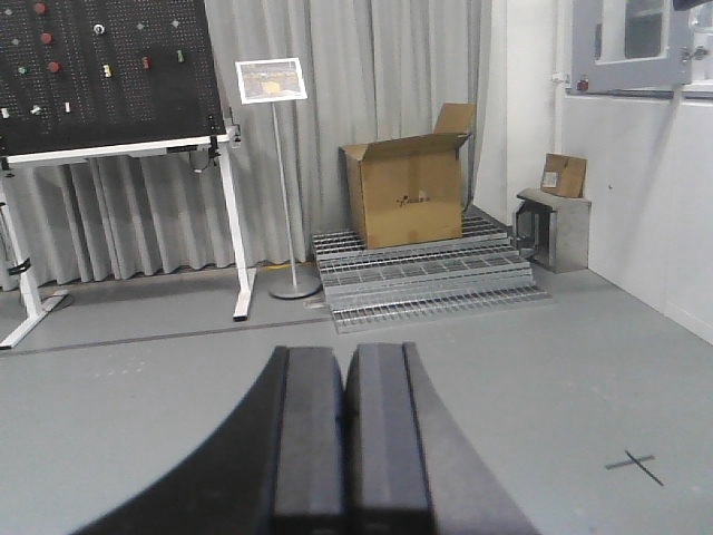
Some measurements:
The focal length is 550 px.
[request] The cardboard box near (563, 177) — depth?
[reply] 9.1 feet
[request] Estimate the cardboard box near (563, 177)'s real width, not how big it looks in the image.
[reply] 0.7 feet
